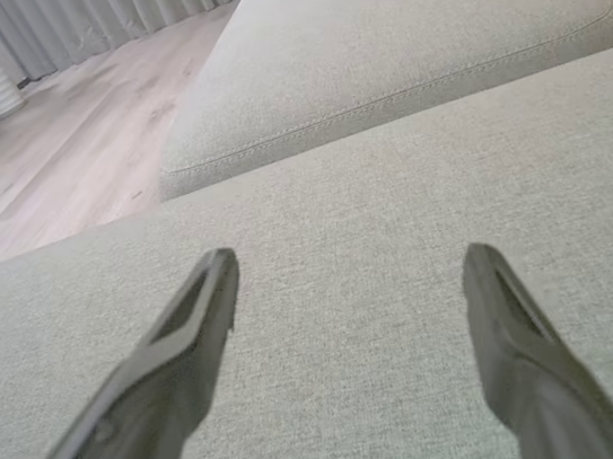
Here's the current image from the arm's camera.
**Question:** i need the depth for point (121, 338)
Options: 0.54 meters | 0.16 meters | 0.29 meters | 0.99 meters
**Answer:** 0.29 meters

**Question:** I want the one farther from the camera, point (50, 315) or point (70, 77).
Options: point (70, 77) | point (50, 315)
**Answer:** point (70, 77)

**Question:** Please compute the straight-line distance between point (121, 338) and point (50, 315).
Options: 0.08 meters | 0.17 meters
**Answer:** 0.08 meters

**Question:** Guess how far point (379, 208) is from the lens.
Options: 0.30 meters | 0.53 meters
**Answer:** 0.30 meters

